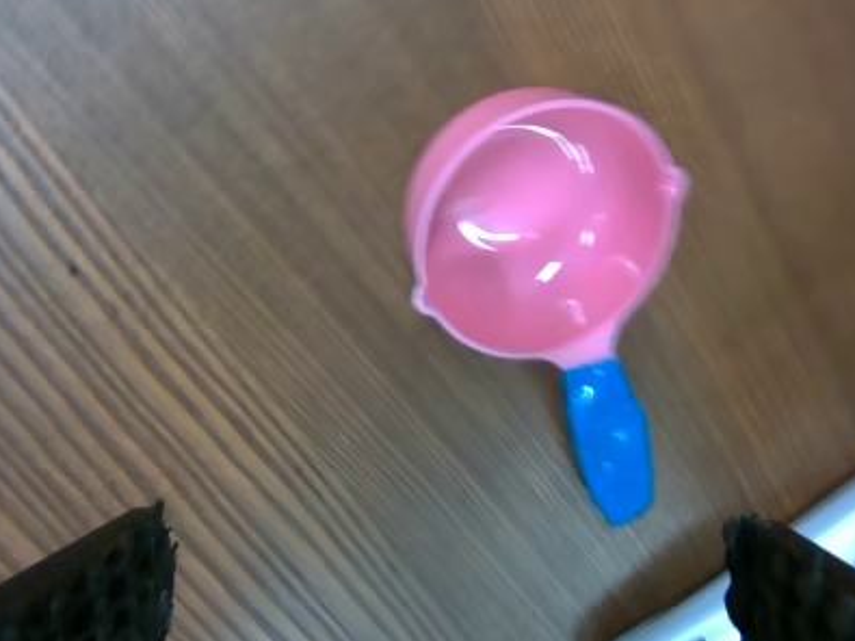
Compared with the jaws, is the blue handle on the left or the right? Format: JSON Answer: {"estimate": "right"}
Compared with the jaws, is the pink scoop on the left or the right? Format: JSON Answer: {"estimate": "right"}
Tell me whether the jaws would still fall short of the blue handle once pushed 5.9 cm along their axis. Format: JSON Answer: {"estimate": true}
How far forward until the jaws are level with the pink scoop (centimetres)? Format: JSON Answer: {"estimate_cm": 13.3}
